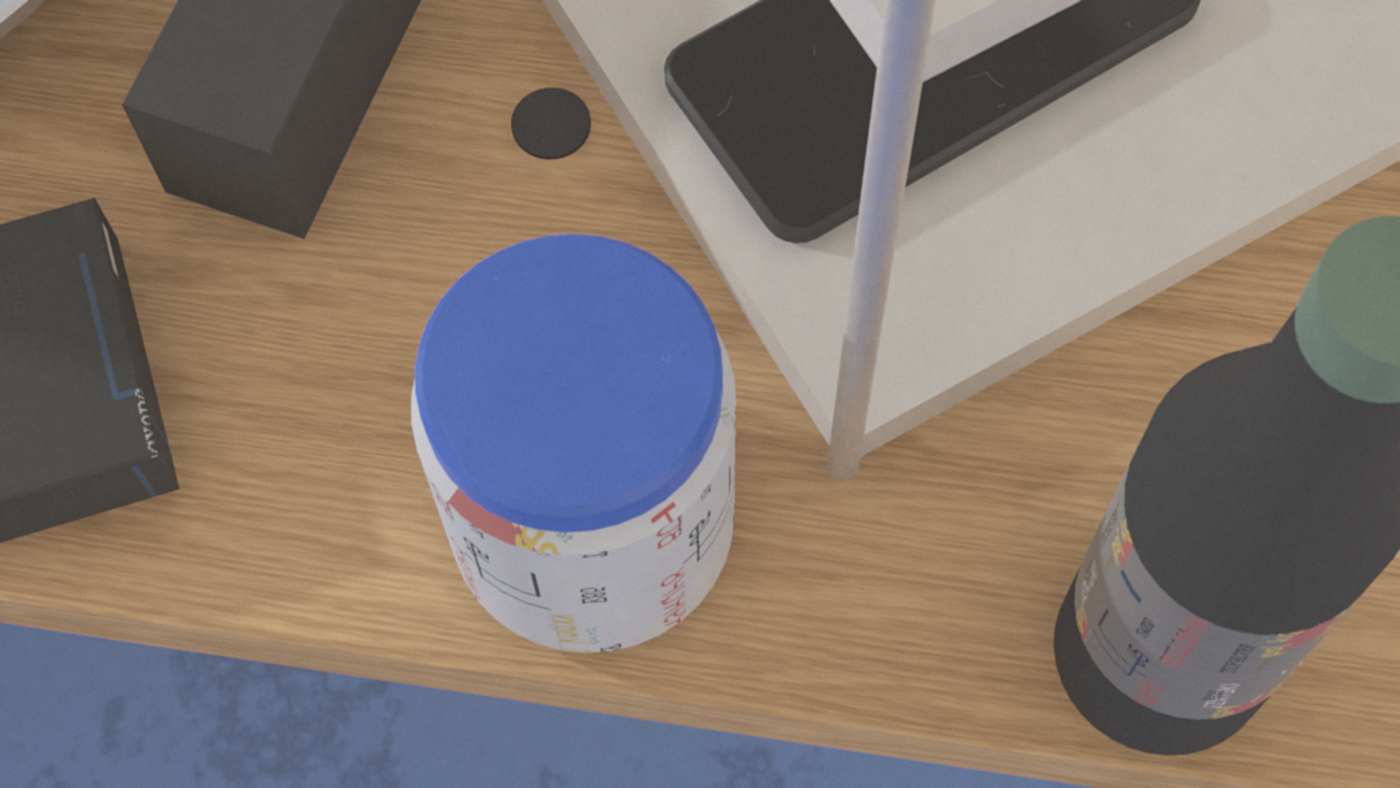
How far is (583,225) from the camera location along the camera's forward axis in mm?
658

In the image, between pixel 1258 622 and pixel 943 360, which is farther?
pixel 943 360

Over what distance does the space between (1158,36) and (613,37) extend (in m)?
0.164

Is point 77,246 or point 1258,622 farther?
point 77,246

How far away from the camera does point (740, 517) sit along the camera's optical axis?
2.040 feet

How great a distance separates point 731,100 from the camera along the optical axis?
64.5 cm

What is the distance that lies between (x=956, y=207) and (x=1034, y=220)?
0.90 inches

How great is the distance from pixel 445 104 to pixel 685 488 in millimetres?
201

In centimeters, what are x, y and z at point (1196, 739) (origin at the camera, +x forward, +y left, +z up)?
(57.8, -13.1, -9.1)

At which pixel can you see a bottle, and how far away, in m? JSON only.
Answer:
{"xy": [1246, 516], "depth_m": 0.452}

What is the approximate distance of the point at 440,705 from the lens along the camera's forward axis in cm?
137.1

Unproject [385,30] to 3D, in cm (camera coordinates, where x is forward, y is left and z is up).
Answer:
(66.6, 9.6, 11.1)

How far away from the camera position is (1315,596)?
465mm

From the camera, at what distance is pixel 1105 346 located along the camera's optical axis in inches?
25.26

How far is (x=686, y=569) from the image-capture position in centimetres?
56.8

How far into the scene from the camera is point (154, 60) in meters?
0.619

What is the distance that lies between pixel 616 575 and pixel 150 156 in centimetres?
20.6

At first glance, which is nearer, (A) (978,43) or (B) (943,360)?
(A) (978,43)
